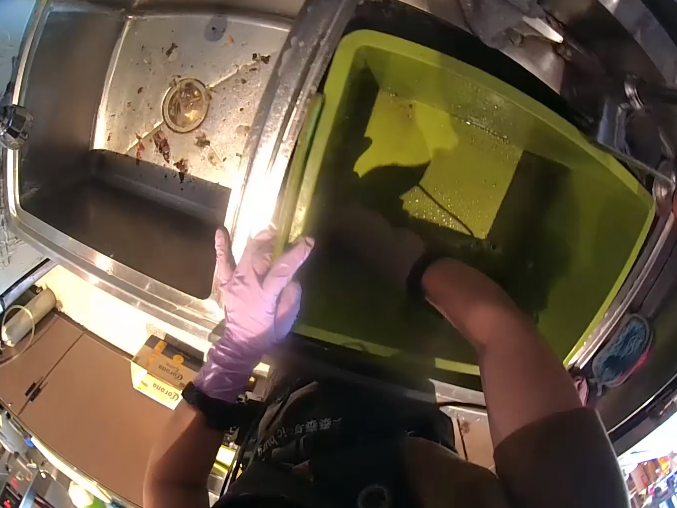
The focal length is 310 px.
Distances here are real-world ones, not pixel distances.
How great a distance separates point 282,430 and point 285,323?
144mm

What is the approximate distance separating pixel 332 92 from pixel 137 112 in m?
0.52

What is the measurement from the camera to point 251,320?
12.54 inches

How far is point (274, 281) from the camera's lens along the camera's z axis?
29.4 centimetres

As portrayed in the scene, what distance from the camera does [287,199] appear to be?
0.28 metres

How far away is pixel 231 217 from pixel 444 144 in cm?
38.5

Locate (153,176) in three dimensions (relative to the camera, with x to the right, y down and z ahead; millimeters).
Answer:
(-462, -203, 649)

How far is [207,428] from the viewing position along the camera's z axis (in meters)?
0.27

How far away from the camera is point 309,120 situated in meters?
0.24

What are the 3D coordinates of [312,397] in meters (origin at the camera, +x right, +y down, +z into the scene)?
(-0.037, 0.192, 0.378)

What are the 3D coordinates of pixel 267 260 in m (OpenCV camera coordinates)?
(-0.072, 0.006, 0.306)

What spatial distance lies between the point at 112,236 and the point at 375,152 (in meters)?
0.52

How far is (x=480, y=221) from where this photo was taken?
1.793 feet

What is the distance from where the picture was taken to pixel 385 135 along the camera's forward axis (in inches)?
19.56

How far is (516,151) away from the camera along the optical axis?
48.2 cm

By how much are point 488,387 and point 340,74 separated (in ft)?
1.01

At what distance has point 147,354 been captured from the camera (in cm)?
127.7
